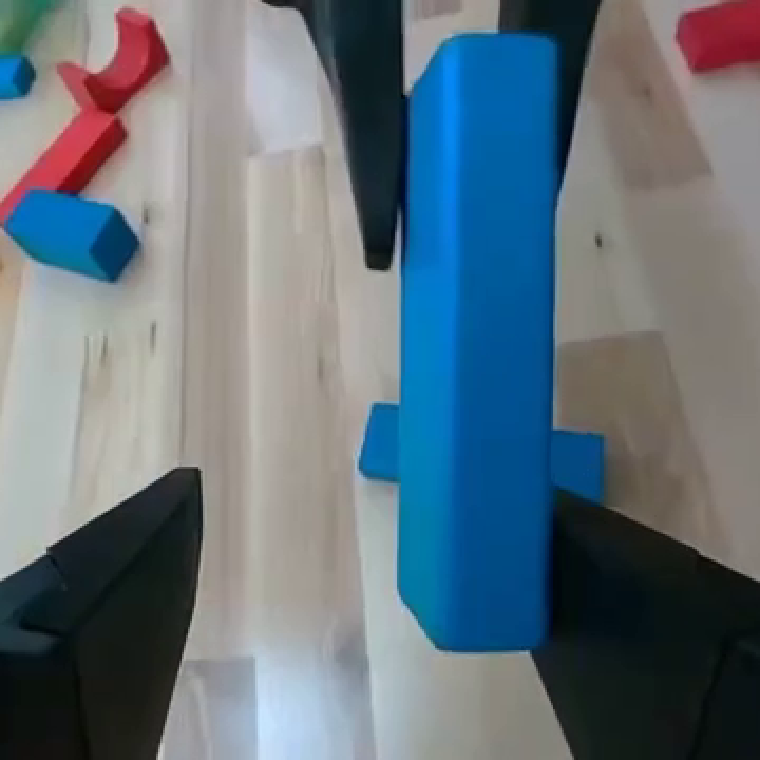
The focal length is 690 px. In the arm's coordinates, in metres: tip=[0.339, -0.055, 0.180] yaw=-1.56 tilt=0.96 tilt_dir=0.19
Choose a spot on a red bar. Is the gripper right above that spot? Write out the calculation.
Red bar: at (744, 30)
Where the gripper would land: (432, 688)
Gap right in the image ≈ 0.186 m
Gap up in the image ≈ 0.279 m
Image right, in the arm's axes = (cos(yaw), sin(yaw)) = (cos(-1.56), sin(-1.56)) = (0.011, -1.000)
Image up, in the arm's axes = (-sin(yaw), cos(yaw)) = (1.000, 0.011)
Move = gap right * image right + gap up * image up = 0.186 * (0.011, -1.000) + 0.279 * (1.000, 0.011) = (0.281, -0.183) m
Goal = tip + move = (0.339, -0.055) + (0.281, -0.183) = (0.620, -0.238) m
Length of the move = sqrt(0.281^2 + (-0.183)^2) = 0.335 m
Lined up (within 0.02 m)? 0.335 >= 0.02, so no
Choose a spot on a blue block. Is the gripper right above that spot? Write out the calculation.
Blue block: at (74, 233)
Where the gripper would land: (432, 688)
Gap right in the image ≈ -0.151 m
Gap up in the image ≈ 0.214 m
Image right, in the arm's axes = (cos(yaw), sin(yaw)) = (cos(-1.56), sin(-1.56)) = (0.011, -1.000)
Image up, in the arm's axes = (-sin(yaw), cos(yaw)) = (1.000, 0.011)
Move = gap right * image right + gap up * image up = -0.151 * (0.011, -1.000) + 0.214 * (1.000, 0.011) = (0.212, 0.153) m
Goal = tip + move = (0.339, -0.055) + (0.212, 0.153) = (0.551, 0.098) m
Length of the move = sqrt(0.212^2 + 0.153^2) = 0.261 m
Lined up (within 0.02 m)? 0.261 >= 0.02, so no
